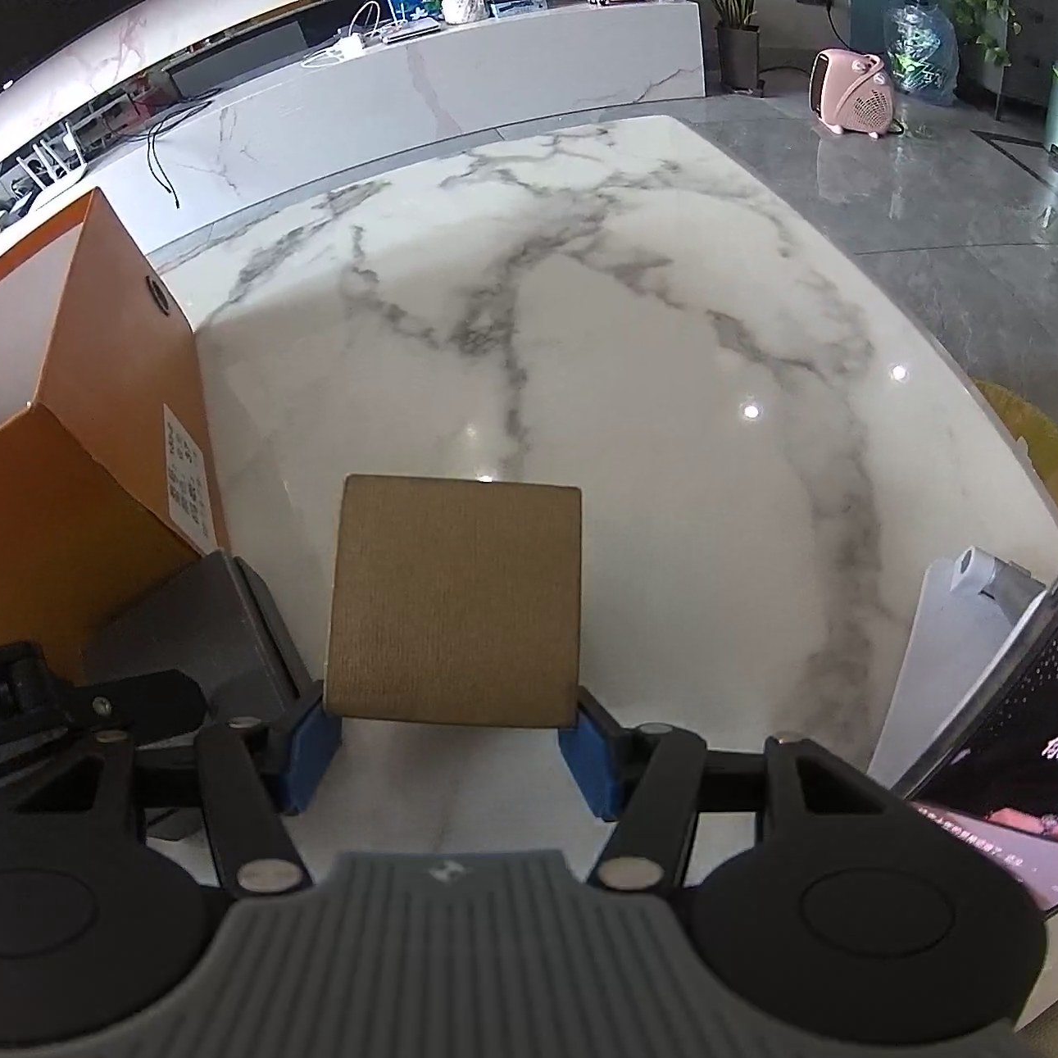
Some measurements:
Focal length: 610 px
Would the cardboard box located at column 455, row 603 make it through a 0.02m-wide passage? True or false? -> false
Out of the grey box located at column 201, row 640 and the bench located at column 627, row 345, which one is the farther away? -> The bench, it's more distant.
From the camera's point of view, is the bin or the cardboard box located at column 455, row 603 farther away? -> I think the bin.
